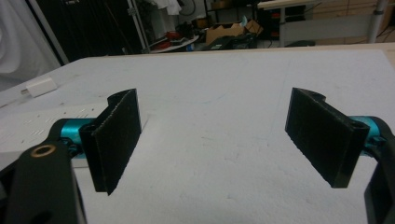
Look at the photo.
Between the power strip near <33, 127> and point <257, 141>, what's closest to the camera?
Pretty sure it's point <257, 141>.
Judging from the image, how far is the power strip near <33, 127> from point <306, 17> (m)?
Straight line: 2.433 metres.
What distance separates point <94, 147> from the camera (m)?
Estimated at 0.071 metres.
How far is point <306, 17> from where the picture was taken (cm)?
It's 204.2 centimetres away.
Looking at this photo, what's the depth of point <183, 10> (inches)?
About 130.9 inches.
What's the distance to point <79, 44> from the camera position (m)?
About 1.195 metres from the camera.
